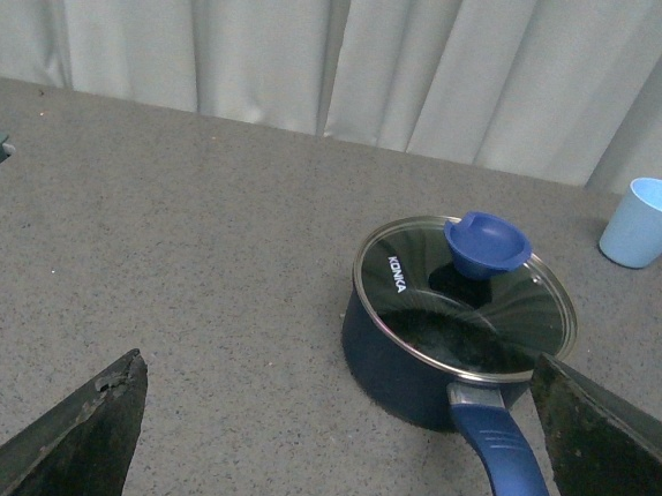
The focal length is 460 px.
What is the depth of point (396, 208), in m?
0.568
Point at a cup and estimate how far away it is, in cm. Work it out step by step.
Position in the image: (630, 242)
Endpoints: (630, 185), (630, 267)
Size in the image = 267 - 185 = 82 px
Actual size ≈ 9.4 cm
Distance = focal length * actual size / size in the image = 460 * 9.4 / 82 = 52.7 cm
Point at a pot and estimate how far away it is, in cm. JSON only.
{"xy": [443, 345], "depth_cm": 30.4}
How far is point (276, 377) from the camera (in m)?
0.373
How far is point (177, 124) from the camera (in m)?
0.665
